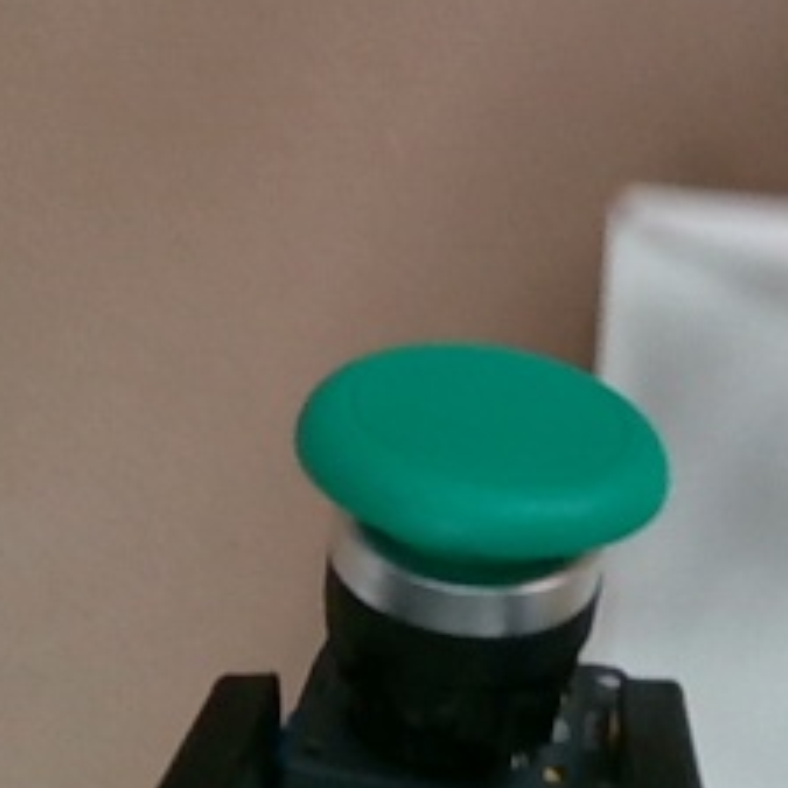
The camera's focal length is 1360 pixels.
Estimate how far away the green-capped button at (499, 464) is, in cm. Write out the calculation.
Physical size ≈ 3.7 cm
Endpoints: (302, 464), (663, 464)
Size in pixels = 663 − 302 = 361 px
Depth = focal length × physical size ÷ size in pixels = 1360 × 3.7 ÷ 361 = 13.9 cm
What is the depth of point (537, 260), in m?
0.33
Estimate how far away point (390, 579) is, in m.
0.13
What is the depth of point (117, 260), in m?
0.34
